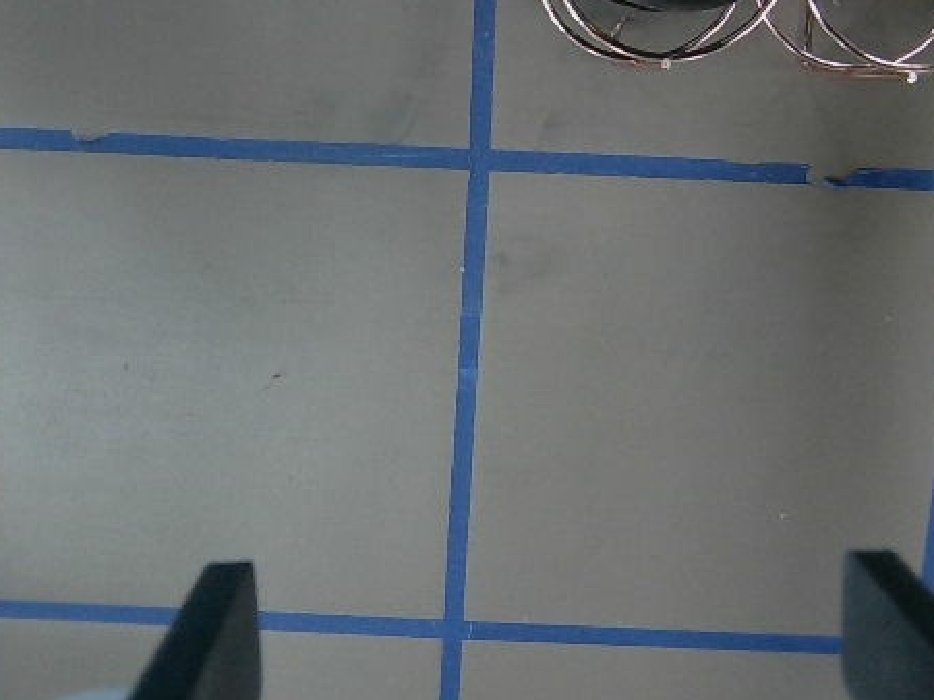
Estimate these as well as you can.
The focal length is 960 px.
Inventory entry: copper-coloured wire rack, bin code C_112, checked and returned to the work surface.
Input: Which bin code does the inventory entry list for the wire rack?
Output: C_112
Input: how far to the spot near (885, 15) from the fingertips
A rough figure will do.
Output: Looks like 36cm.
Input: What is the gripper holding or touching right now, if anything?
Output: Nothing, as far as can be seen
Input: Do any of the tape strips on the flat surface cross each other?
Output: Yes, they do
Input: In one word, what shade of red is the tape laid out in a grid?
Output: Blue
